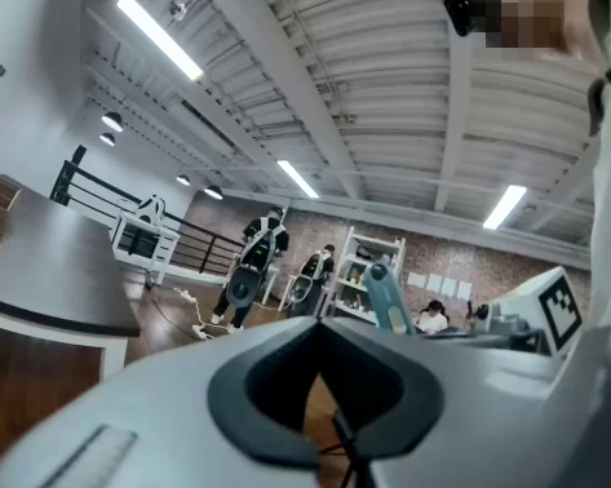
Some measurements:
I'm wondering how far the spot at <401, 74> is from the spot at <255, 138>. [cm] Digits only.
295.7
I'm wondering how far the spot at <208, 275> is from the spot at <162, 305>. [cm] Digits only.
185.7
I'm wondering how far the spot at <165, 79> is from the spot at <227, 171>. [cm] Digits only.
305.7
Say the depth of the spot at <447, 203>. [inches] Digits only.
117.8
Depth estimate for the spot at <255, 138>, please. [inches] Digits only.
138.8
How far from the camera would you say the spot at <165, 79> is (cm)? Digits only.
193.2
